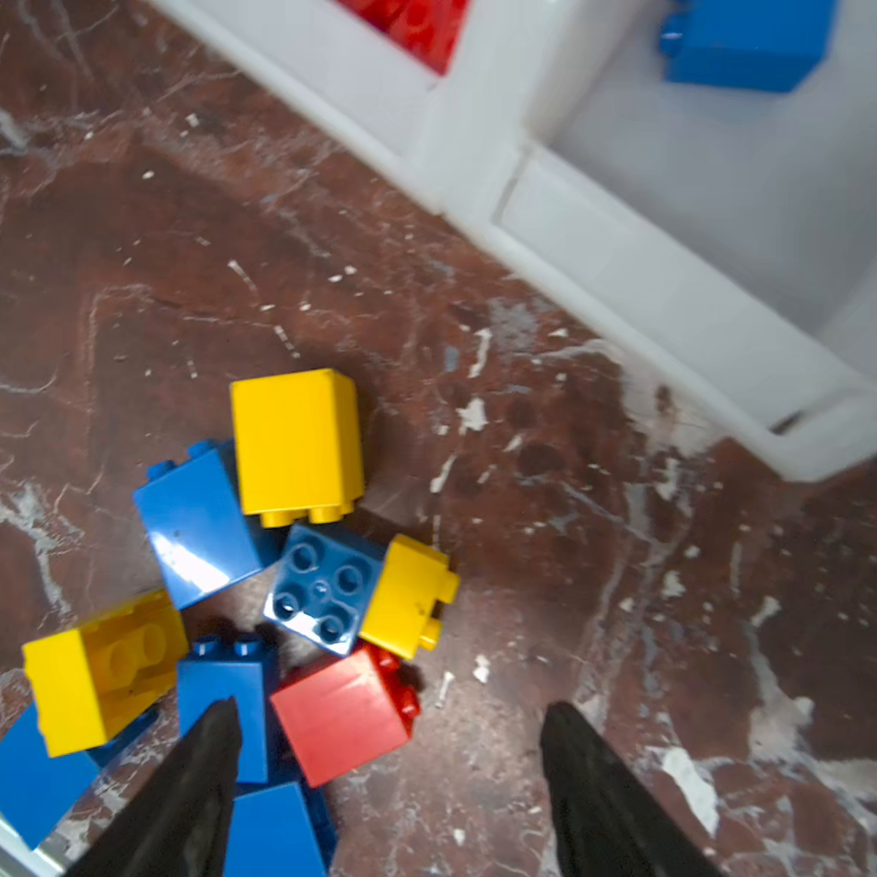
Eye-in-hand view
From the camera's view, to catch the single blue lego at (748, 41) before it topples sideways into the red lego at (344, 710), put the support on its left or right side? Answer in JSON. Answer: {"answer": "left"}
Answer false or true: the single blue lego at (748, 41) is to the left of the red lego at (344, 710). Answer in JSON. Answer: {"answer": "false"}
